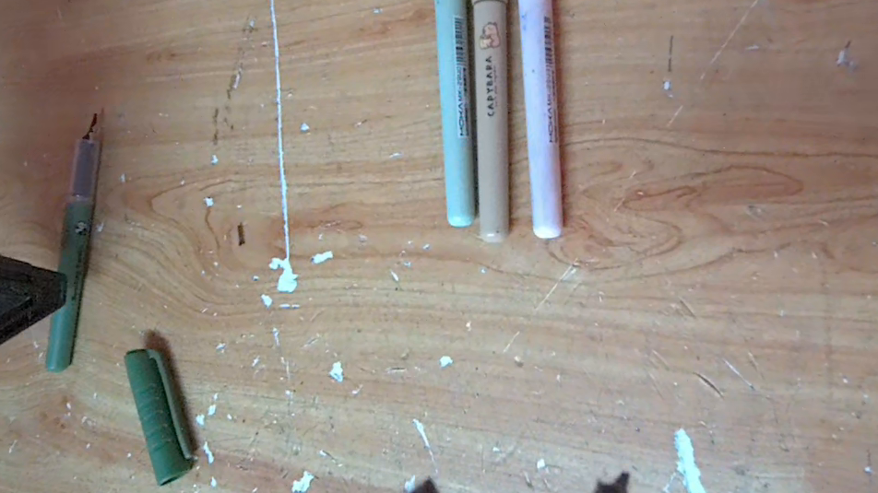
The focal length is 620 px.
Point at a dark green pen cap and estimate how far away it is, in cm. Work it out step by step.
Pixel: (148, 373)
Endpoints: (144, 348), (177, 477)
Size in the image = sqrt((177 - 144)^2 + (477 - 348)^2) = 133 px
Physical size: about 5.6 cm
Depth = focal length * physical size / size in the image = 620 * 5.6 / 133 = 26.1 cm
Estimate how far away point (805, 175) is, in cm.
18.4
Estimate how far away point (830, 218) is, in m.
0.18
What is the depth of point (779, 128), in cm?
18.8
